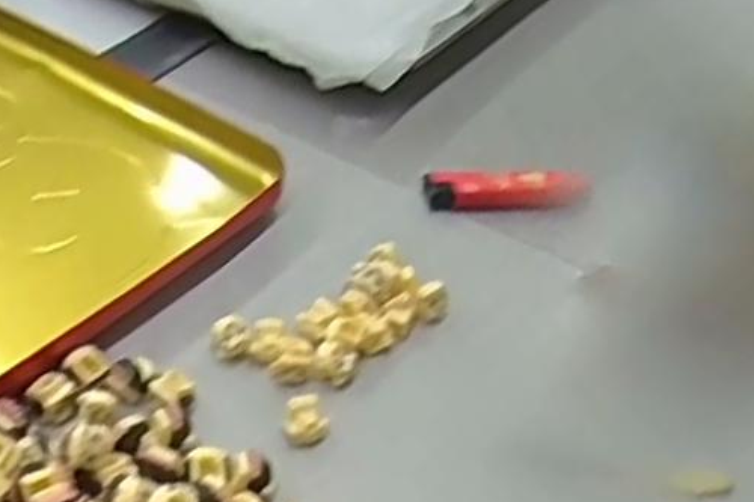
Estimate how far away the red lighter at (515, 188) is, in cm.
51.3
